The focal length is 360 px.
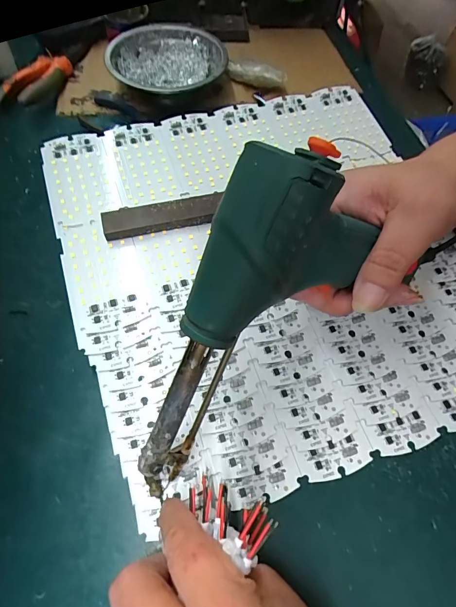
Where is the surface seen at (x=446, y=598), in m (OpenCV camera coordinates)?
(0.118, 0.160, 0.194)

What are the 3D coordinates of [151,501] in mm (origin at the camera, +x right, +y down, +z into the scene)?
(-44, 115, 210)

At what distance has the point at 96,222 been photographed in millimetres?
275

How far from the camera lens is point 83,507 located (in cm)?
21.0

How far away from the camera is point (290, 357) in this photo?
0.249 metres

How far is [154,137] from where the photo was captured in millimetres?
309

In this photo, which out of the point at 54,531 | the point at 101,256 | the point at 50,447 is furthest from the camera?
the point at 101,256

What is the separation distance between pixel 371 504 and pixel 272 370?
0.098m

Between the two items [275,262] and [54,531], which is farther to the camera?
[54,531]

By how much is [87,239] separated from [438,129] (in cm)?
135.4

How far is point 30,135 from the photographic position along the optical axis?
0.378m

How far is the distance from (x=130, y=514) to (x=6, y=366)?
0.134 m

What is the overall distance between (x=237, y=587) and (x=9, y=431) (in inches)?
6.79

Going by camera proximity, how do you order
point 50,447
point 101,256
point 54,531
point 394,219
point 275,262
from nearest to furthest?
1. point 275,262
2. point 394,219
3. point 54,531
4. point 50,447
5. point 101,256

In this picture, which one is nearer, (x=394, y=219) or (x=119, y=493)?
(x=394, y=219)

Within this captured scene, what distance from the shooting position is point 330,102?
1.153 ft

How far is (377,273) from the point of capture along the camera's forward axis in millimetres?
181

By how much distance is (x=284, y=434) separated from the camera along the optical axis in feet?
0.756

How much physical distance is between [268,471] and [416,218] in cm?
16.5

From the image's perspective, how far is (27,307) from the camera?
0.903 feet

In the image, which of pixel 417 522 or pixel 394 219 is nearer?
pixel 394 219

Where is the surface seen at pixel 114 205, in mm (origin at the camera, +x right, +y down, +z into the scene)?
(-89, -77, 282)

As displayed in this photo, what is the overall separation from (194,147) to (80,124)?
5.89 inches
